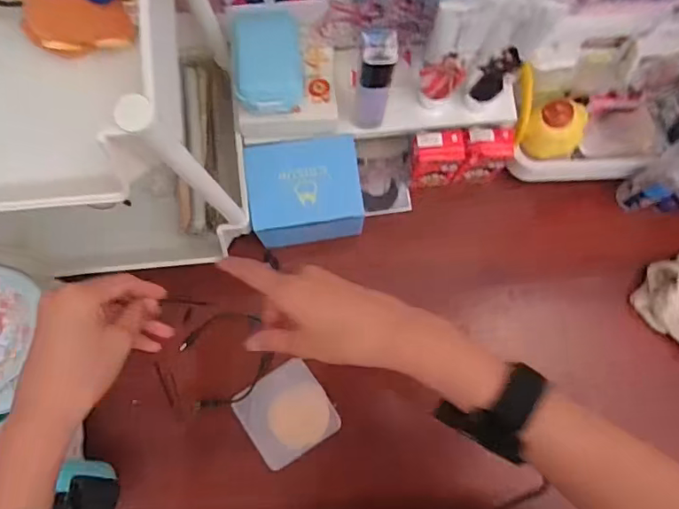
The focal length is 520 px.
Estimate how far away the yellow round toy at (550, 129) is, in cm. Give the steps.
Edge pixels: (522, 133), (584, 133)
Real size ≈ 6.9 cm
Apparent size = 584 − 522 = 62 px
Distance = focal length × real size / apparent size = 520 × 6.9 / 62 = 57.9 cm
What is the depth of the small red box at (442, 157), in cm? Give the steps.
Edge pixels: (439, 130), (439, 184)
Real size ≈ 6.1 cm
Apparent size = 184 − 130 = 54 px
Distance = focal length × real size / apparent size = 520 × 6.1 / 54 = 58.7 cm
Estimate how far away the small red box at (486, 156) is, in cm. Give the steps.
Edge pixels: (466, 149), (516, 149)
Real size ≈ 5.6 cm
Apparent size = 516 − 466 = 50 px
Distance = focal length × real size / apparent size = 520 × 5.6 / 50 = 58.2 cm
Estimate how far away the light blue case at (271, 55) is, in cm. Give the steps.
Edge pixels: (267, 9), (267, 114)
Real size ≈ 10.0 cm
Apparent size = 114 − 9 = 105 px
Distance = focal length × real size / apparent size = 520 × 10.0 / 105 = 49.5 cm
